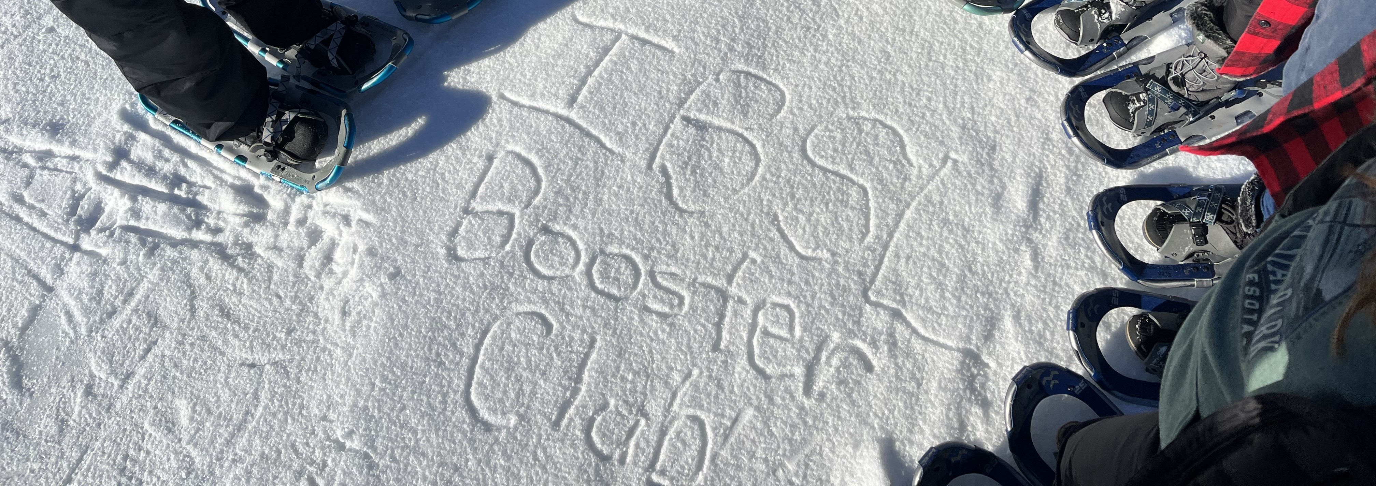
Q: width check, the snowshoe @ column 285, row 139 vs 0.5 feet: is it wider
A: yep
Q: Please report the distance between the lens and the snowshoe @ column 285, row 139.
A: about 6.3 feet
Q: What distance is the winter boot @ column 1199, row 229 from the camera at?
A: about 5.6 feet
